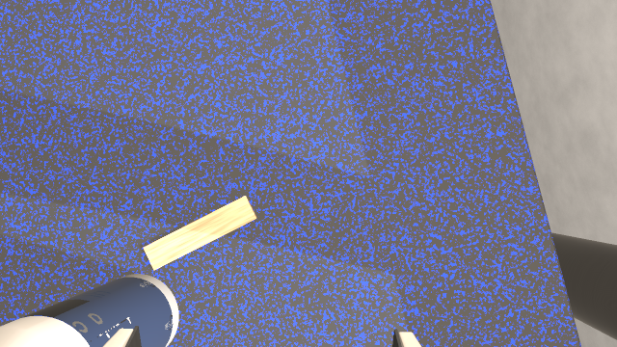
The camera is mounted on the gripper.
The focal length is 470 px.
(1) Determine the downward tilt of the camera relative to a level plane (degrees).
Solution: 86
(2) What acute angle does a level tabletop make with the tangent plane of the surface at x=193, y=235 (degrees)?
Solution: 0
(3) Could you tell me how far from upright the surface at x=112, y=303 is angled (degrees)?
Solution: 0
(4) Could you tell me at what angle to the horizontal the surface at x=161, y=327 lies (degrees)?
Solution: 90
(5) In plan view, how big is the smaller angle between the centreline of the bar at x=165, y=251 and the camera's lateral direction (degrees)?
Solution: 27
